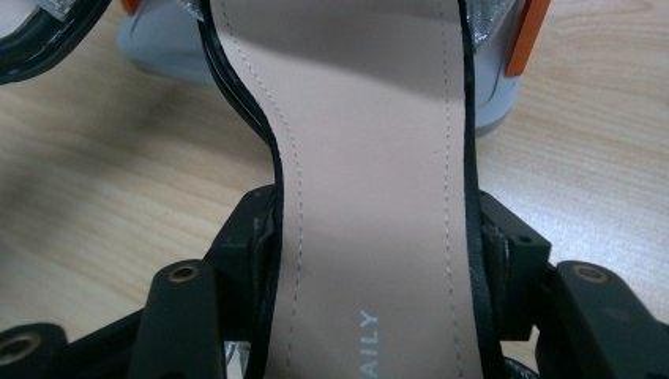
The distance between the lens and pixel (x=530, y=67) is 17cm.
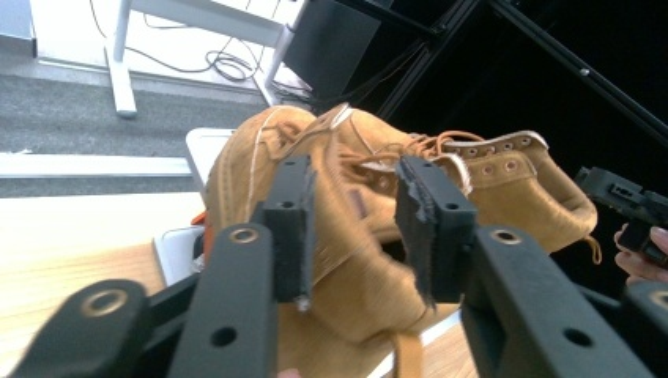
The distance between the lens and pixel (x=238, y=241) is 7cm.
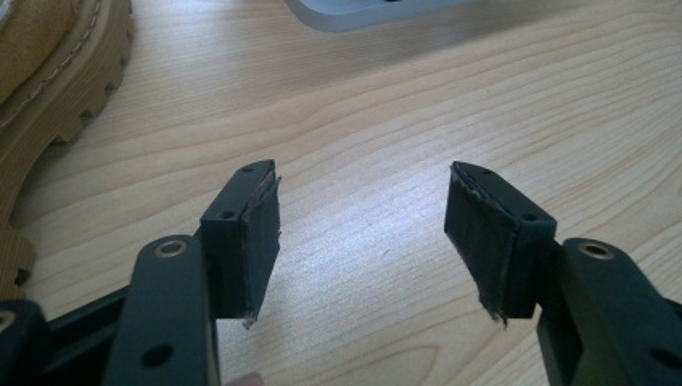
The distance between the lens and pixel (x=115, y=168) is 15cm.
